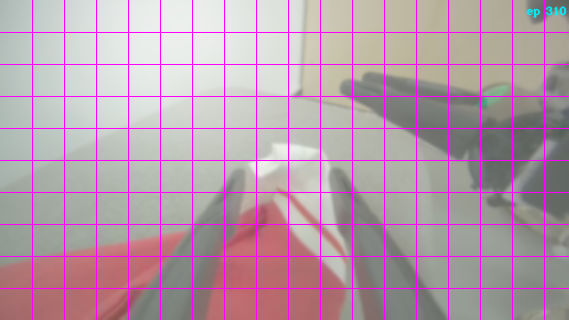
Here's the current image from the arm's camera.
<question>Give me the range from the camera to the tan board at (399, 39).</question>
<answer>Along the camera's viewing axis, the tan board at (399, 39) is 91.4 cm out.</answer>
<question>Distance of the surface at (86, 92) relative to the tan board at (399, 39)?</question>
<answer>The direct distance between the tan board at (399, 39) and the surface at (86, 92) works out to 111.0 cm.</answer>
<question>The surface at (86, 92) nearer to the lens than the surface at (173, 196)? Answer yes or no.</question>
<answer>no</answer>
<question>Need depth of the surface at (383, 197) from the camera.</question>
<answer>The photo places the surface at (383, 197) at a depth of 24.4 cm.</answer>
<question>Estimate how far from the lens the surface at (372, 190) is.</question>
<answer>The surface at (372, 190) has a depth from the camera of 25.2 cm.</answer>
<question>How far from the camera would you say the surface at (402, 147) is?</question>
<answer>The distance between the lens and the surface at (402, 147) is 34.4 cm.</answer>
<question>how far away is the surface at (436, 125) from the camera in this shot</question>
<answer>From the look of it, the surface at (436, 125) is 10.8 cm from the camera.</answer>
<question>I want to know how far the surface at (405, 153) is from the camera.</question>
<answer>The camera sees the surface at (405, 153) at a depth of 32.7 cm.</answer>
